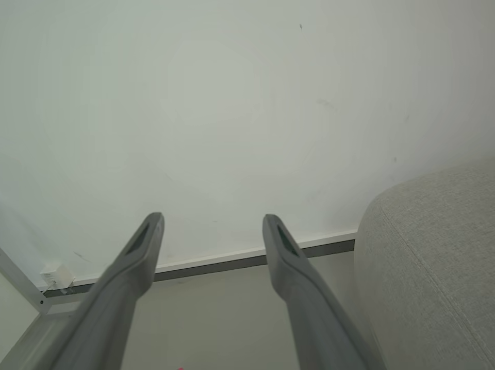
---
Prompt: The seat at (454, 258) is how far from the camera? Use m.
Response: 0.270 m

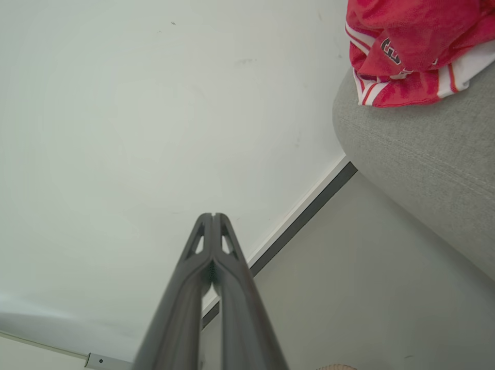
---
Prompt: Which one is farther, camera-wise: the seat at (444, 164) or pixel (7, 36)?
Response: pixel (7, 36)

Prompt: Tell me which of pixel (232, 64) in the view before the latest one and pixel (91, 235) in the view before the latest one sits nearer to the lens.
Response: pixel (232, 64) in the view before the latest one

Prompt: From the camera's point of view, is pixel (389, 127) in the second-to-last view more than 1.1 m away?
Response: no

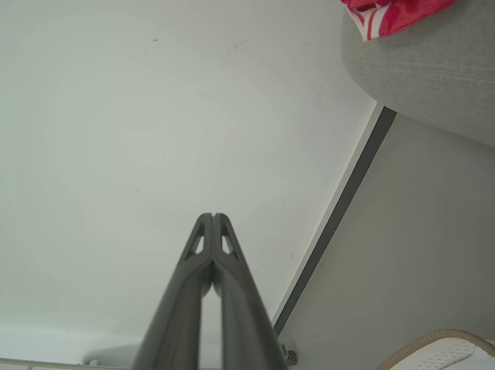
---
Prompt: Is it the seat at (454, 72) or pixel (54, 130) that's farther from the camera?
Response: pixel (54, 130)

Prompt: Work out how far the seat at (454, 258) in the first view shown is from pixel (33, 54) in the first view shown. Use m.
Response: 0.839 m

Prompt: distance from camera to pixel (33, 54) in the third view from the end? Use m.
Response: 0.538 m

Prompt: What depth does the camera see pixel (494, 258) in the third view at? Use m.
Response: 0.422 m

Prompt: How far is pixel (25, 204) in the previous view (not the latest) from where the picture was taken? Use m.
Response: 0.604 m

